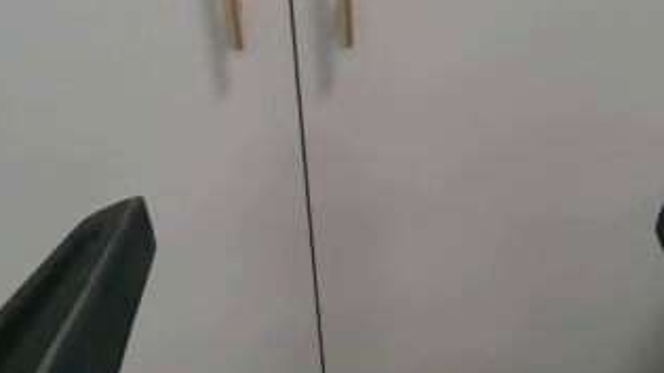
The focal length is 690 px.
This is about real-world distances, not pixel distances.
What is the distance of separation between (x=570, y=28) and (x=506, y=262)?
0.738 feet

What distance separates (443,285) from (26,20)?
1.384 feet

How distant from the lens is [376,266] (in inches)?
25.63

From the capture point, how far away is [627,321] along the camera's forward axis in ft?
2.249

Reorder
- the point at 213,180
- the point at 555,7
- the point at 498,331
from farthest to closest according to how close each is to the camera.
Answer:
1. the point at 498,331
2. the point at 213,180
3. the point at 555,7

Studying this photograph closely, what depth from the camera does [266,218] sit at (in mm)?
623

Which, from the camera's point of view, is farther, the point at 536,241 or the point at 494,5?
the point at 536,241

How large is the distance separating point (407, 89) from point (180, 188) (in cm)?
21.4

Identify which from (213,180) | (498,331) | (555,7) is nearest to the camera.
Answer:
(555,7)

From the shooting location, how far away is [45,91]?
0.563m

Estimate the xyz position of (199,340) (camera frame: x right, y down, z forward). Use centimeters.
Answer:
(-13.8, 15.8, 70.1)

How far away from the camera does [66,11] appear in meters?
0.529

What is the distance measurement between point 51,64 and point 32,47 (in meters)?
0.018

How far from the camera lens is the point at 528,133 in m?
0.578

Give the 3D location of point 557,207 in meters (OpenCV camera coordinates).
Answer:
(0.201, 0.019, 0.615)

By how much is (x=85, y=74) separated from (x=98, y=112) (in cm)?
3.2

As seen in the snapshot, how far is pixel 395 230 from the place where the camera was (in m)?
0.629

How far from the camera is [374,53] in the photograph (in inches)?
21.39

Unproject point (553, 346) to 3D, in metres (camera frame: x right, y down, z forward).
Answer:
(0.230, 0.168, 0.704)

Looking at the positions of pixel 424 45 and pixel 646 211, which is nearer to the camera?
pixel 424 45

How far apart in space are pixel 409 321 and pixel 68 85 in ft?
1.248

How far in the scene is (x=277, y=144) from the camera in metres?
0.585

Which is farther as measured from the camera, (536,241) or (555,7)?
(536,241)
